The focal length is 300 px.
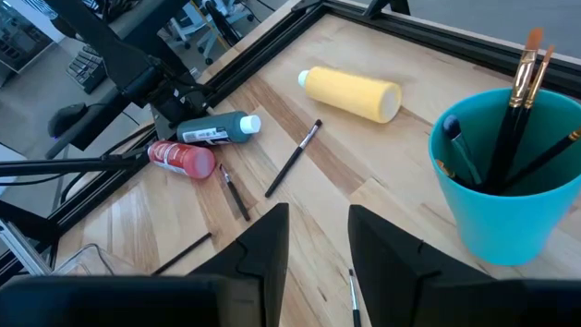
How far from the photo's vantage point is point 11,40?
4515 mm

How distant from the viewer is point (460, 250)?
26.0 centimetres

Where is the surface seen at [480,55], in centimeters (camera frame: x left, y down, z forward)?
(-22.5, -12.7, 35.3)

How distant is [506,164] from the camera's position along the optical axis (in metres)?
0.19

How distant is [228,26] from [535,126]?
1.40 m

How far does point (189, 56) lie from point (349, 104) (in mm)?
2946

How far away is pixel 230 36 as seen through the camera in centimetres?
137.5

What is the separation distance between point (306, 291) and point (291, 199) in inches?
4.58

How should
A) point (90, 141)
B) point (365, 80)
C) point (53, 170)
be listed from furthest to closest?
1. point (90, 141)
2. point (53, 170)
3. point (365, 80)

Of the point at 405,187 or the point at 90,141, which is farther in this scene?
the point at 90,141

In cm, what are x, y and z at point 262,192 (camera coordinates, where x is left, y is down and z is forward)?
(3.8, 4.0, 41.3)

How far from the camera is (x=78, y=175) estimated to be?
2.291 ft

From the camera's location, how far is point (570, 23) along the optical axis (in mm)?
1314

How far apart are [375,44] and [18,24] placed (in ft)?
20.18

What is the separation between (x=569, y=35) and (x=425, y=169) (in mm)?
1535

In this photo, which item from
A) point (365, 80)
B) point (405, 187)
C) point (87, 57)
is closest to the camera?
point (405, 187)

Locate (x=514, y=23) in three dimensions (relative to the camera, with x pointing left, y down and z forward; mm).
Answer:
(-1093, -684, 1459)

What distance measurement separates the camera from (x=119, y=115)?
826 mm

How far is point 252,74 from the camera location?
0.61m

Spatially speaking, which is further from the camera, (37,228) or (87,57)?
(87,57)

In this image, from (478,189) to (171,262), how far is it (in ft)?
1.25

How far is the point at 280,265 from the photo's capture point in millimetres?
83

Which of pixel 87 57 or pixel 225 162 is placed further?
pixel 87 57
